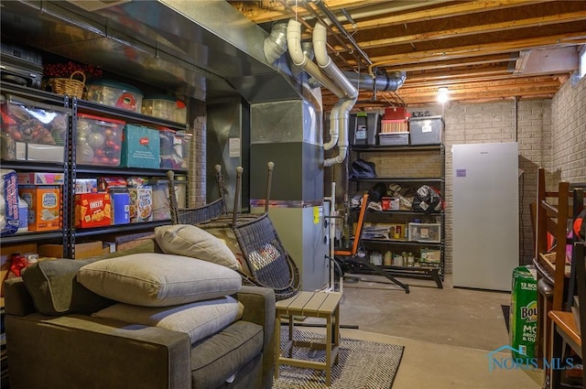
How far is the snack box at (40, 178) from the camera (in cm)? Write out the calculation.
Edge pixels: (17, 178), (64, 178)
True size ≈ 30.0 cm
Apparent size = 64 - 17 = 47 px
Focal length ≈ 380 px
Distance = focal length · true size / apparent size = 380 · 30.0 / 47 = 242.6 cm
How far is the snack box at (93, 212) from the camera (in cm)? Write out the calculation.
Edge pixels: (74, 211), (112, 211)
True size ≈ 27.4 cm
Apparent size = 112 - 74 = 38 px
Distance = focal length · true size / apparent size = 380 · 27.4 / 38 = 274.0 cm
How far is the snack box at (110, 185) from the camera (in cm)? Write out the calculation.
Edge pixels: (98, 184), (127, 184)
True size ≈ 23.6 cm
Apparent size = 127 - 98 = 29 px
Distance = focal length · true size / apparent size = 380 · 23.6 / 29 = 309.2 cm
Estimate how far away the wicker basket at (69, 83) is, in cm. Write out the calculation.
Edge pixels: (49, 84), (85, 84)
True size ≈ 25.2 cm
Apparent size = 85 - 49 = 36 px
Distance = focal length · true size / apparent size = 380 · 25.2 / 36 = 266.0 cm
